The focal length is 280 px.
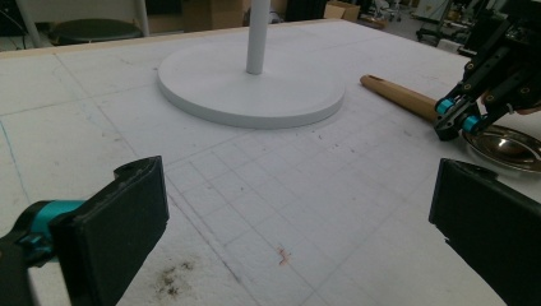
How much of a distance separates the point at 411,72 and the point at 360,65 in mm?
83

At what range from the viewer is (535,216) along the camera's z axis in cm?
6.0

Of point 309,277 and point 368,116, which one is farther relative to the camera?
point 368,116

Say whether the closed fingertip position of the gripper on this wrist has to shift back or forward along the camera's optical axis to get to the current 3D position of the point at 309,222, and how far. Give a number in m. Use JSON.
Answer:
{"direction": "forward", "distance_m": 0.052}

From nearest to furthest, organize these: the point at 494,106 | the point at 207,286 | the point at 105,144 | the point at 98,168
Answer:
the point at 207,286
the point at 98,168
the point at 105,144
the point at 494,106

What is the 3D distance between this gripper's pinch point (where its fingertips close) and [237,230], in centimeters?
6.2

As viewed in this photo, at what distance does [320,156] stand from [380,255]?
0.093 m

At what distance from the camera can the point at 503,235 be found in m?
0.067

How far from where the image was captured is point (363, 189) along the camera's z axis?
0.195 meters

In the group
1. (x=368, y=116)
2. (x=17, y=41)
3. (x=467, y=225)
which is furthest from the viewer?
(x=17, y=41)

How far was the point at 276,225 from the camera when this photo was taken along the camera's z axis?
0.160 metres

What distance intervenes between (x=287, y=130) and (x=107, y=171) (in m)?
0.145

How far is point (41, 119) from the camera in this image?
0.219 m

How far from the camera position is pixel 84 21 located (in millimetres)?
1125

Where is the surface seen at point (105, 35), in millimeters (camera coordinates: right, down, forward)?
(-600, -430, 1002)

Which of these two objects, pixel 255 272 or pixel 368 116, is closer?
pixel 255 272

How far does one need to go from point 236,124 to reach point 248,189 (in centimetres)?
7.9

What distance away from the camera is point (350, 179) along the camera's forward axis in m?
0.204

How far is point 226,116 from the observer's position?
241 mm

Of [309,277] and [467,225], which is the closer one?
[467,225]

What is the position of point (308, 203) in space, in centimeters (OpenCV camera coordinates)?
(2.5, 3.3, 17.8)

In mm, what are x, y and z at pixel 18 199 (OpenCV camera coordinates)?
(-139, 26, 152)

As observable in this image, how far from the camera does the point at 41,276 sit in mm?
105

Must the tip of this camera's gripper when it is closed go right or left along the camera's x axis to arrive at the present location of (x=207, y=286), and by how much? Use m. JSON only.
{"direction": "left", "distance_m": 0.039}

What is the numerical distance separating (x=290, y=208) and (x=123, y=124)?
6.10 inches

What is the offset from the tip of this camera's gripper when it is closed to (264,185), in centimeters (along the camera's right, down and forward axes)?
(-1.4, 1.6, 7.5)

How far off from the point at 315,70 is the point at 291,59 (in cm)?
4.4
